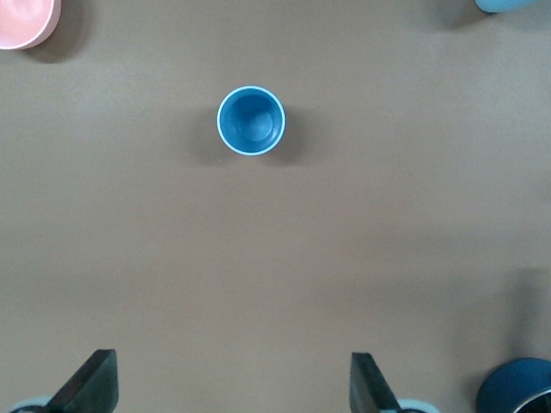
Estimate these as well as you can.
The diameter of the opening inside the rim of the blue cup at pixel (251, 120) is 72 millimeters.
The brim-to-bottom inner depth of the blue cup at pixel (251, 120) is 102 millimeters.
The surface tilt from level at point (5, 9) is 12 deg.
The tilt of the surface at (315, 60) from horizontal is 0 deg.
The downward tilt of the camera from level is 80 deg.
